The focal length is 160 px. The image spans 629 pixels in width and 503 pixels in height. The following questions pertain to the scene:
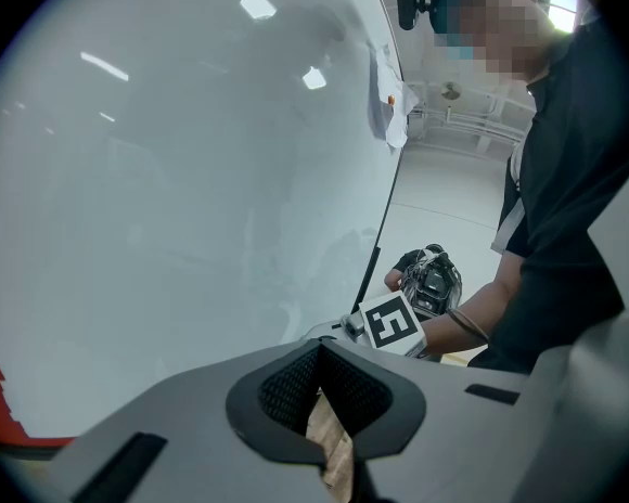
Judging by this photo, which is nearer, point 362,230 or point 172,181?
point 172,181

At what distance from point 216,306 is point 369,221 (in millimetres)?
402

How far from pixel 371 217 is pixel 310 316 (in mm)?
303

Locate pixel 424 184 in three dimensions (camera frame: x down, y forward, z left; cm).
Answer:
(-91.3, 187.7, -147.6)

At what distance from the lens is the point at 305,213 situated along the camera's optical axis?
189 millimetres

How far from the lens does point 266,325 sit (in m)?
0.18

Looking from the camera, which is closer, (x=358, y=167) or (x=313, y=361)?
(x=313, y=361)

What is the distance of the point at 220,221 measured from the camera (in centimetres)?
10.9

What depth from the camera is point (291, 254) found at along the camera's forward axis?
18.9 centimetres

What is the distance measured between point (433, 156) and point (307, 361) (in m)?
2.88

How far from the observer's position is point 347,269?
38.2cm

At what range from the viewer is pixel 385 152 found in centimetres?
38.3

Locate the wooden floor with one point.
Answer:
(334, 446)

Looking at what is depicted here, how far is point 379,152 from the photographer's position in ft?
1.12

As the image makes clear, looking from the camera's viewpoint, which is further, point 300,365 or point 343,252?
point 343,252

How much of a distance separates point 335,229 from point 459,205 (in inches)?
89.65

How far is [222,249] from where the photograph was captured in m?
0.12

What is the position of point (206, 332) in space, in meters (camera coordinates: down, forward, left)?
(0.068, 0.116, 0.092)
